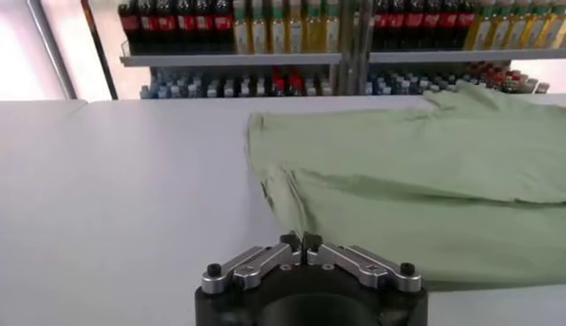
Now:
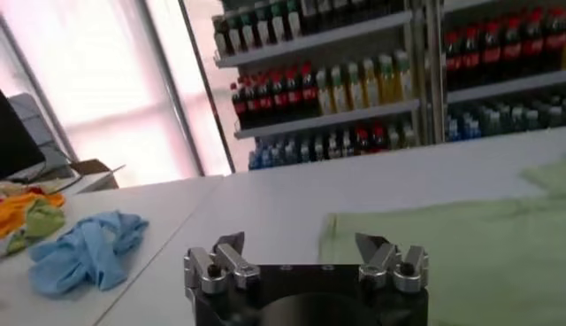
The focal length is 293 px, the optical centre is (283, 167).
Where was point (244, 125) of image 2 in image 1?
[135, 48]
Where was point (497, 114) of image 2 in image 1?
[407, 83]
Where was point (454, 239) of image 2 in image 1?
[407, 208]
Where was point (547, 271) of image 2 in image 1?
[520, 253]
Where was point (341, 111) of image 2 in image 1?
[259, 52]
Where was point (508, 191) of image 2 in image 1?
[454, 153]
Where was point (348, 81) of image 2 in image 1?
[270, 17]
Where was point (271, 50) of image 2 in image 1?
out of view
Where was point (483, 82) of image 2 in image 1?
[402, 47]
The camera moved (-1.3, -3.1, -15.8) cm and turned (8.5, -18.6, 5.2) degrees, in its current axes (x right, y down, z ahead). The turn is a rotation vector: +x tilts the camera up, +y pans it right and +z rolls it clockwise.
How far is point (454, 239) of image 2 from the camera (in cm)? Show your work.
Same point in image 1: (407, 208)
Lens distortion: small
With the camera's turn undone = (407, 208) rotated by (-8.5, 18.6, -5.2) degrees = (557, 250)
Disparity in x = 557 − 454 = 103 px
Pixels from centre = 557 − 283 = 274 px
Depth = (focal length × move right − pixels from centre × move ahead) / disparity = (293 × (-1.3) − 274 × (-15.8)) / 103 = (-380.9 − (-4329.2)) / 103 = 3948.3 / 103 = 38.3 cm
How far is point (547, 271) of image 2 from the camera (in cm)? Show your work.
Same point in image 1: (520, 253)
Lens distortion: small
With the camera's turn undone = (520, 253) rotated by (-8.5, 18.6, -5.2) degrees = (790, 318)
Disparity in x = 790 − 547 = 243 px
Pixels from centre = 790 − 283 = 507 px
Depth = (focal length × move right − pixels from centre × move ahead) / disparity = (293 × (-1.3) − 507 × (-15.8)) / 243 = (-380.9 − (-8010.6)) / 243 = 7629.7 / 243 = 31.4 cm
